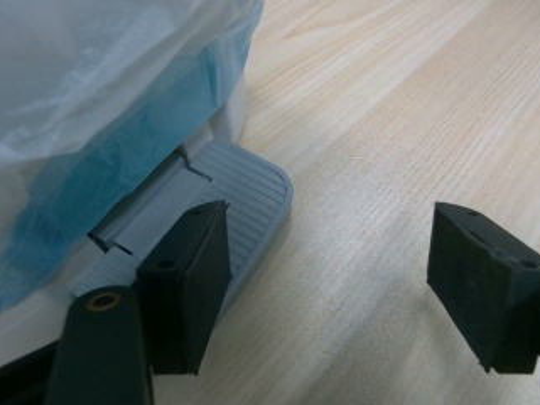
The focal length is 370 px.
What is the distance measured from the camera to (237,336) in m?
0.112

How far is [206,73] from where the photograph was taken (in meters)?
0.108

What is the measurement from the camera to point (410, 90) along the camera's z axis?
17.1 centimetres

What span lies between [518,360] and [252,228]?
8.2cm

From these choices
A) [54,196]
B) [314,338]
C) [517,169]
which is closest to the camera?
[54,196]

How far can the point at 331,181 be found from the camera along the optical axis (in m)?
0.143

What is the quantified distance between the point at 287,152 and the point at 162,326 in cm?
9.9

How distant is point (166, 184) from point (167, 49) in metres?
0.068

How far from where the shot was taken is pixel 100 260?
4.33 inches

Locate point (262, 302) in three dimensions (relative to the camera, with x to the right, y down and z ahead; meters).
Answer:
(-0.002, 0.032, 0.118)

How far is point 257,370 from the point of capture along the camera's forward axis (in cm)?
10.6

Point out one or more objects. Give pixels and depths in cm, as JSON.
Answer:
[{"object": "grey pedal", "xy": [240, 189], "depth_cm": 13.0}, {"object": "bin", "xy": [71, 93], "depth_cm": 5.8}]

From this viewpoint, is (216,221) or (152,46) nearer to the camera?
(152,46)

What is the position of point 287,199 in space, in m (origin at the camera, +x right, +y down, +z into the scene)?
(0.006, -0.001, 0.128)

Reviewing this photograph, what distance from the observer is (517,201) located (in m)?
0.130

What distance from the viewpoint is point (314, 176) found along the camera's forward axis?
146 mm

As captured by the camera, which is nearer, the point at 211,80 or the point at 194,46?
the point at 194,46

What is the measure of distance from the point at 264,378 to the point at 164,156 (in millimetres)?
71
